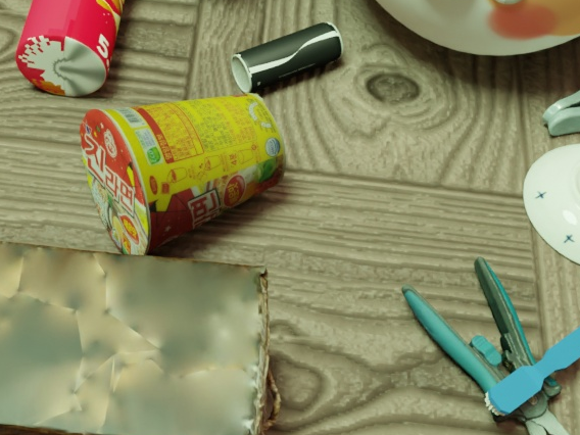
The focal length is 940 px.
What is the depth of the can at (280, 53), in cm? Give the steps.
Edges: (232, 76), (340, 36)
Real size: about 8.7 cm
Apparent size = sqrt((340 - 232)^2 + (76 - 36)^2) = 115 px
Distance = focal length * real size / apparent size = 940 * 8.7 / 115 = 71.1 cm
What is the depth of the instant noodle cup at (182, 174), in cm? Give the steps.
Edges: (82, 156), (285, 156)
Real size: about 13.3 cm
Apparent size = 285 - 82 = 203 px
Distance = focal length * real size / apparent size = 940 * 13.3 / 203 = 61.6 cm
